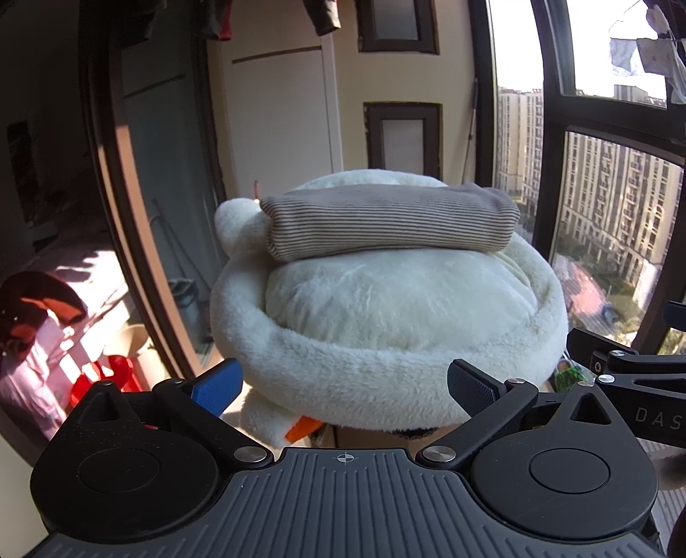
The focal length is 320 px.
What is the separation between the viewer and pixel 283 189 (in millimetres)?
1781

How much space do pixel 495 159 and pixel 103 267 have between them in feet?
7.181

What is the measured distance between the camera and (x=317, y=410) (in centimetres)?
24.2

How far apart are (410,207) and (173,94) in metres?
1.798

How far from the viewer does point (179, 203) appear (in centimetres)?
166.7

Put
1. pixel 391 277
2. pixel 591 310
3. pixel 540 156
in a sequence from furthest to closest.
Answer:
pixel 540 156 → pixel 591 310 → pixel 391 277

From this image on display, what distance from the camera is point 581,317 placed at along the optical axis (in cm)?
102.1

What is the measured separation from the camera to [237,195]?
1784 millimetres

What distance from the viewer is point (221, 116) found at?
1.543 meters

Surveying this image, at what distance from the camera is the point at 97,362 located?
3.680 feet

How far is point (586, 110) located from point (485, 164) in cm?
98.1

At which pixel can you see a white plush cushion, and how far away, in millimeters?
(386, 325), 264 millimeters

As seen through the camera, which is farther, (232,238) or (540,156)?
(540,156)

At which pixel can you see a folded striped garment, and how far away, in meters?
(387, 221), 0.332 meters

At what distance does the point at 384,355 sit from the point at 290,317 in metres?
0.101

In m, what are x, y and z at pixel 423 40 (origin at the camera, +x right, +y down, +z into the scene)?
(0.443, -1.339, 1.362)

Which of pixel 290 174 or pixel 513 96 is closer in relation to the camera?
pixel 513 96

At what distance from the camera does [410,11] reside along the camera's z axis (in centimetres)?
128.0

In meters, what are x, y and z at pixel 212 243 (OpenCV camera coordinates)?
(-0.779, -0.235, 1.782)
